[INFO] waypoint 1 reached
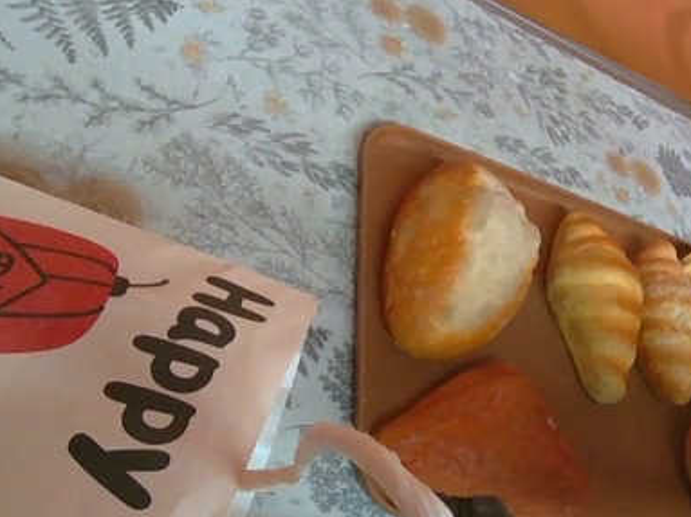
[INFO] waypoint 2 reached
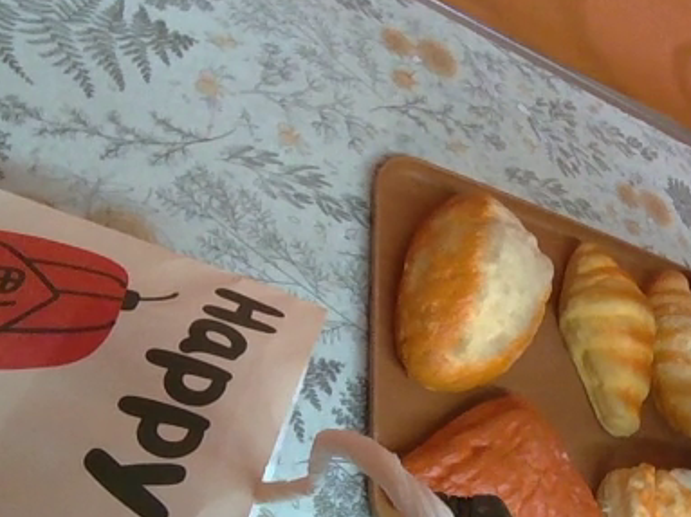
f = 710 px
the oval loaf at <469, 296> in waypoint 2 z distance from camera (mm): 408
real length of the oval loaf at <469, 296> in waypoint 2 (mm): 129
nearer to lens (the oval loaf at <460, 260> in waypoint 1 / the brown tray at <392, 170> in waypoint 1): oval loaf
